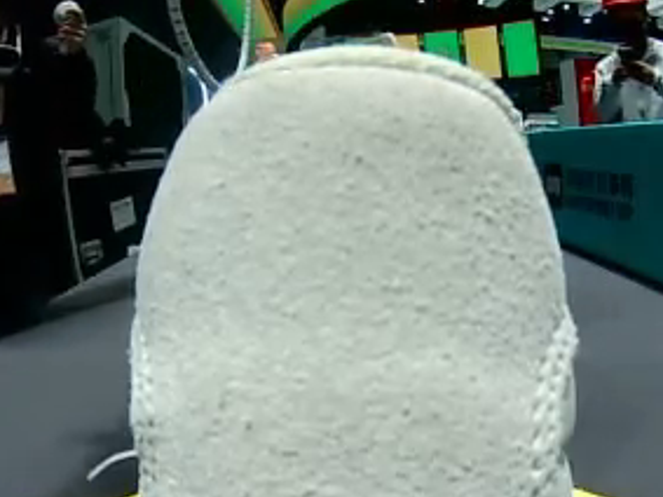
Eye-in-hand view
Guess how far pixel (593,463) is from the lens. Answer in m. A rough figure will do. 0.16 meters.
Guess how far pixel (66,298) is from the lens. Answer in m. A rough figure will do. 0.53 meters.
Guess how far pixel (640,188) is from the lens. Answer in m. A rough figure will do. 0.37 meters.
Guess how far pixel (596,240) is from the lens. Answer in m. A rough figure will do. 0.46 meters.
